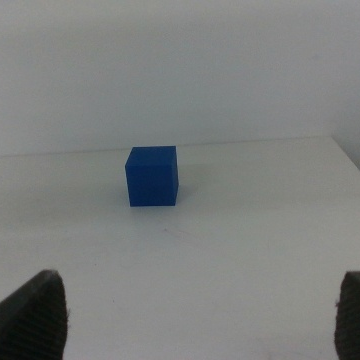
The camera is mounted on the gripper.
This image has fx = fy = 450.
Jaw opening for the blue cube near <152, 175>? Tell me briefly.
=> Around 5.5 cm across.
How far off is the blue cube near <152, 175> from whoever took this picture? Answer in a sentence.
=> The blue cube near <152, 175> sits about 47.5 cm away.
